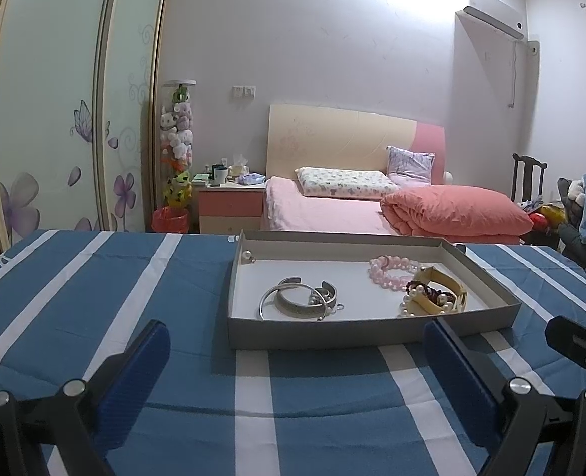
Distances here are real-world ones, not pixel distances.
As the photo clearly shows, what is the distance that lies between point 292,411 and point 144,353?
0.15 metres

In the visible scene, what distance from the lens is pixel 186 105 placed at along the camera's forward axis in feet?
6.16

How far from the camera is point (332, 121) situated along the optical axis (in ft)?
7.04

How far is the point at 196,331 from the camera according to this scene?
27.3cm

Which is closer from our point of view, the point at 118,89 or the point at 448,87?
the point at 118,89

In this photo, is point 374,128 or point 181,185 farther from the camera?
point 374,128

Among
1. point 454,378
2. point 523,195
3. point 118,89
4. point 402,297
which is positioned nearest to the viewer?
point 454,378

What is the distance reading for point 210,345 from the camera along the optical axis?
258 mm

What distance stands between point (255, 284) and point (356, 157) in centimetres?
205.9

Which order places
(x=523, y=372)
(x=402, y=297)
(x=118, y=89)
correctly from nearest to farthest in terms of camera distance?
(x=523, y=372) < (x=402, y=297) < (x=118, y=89)

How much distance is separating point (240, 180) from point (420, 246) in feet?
5.65

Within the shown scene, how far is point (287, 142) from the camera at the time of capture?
215.5 cm

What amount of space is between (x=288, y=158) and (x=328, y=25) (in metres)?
1.10

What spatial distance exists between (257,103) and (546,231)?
7.944 ft

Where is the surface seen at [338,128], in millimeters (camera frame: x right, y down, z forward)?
(337, -814, 2163)

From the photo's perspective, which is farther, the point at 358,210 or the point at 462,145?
the point at 462,145

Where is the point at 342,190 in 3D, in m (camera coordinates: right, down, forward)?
(0.307, -0.298, 1.887)

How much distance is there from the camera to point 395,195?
151.8 centimetres

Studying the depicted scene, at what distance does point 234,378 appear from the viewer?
0.23m

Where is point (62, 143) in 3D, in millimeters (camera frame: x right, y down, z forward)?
(-950, -387, 962)

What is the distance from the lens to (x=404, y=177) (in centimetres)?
217.8

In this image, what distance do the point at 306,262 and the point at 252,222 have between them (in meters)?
1.66

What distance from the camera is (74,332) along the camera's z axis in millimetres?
237
